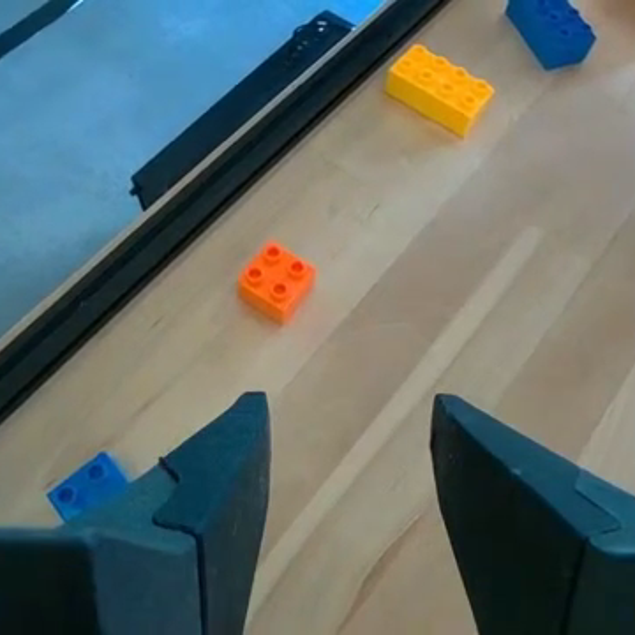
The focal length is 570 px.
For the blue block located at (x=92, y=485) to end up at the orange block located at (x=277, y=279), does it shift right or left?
right
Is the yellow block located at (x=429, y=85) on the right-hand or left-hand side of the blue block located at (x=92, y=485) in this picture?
right
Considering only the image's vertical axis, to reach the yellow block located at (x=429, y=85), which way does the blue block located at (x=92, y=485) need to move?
up
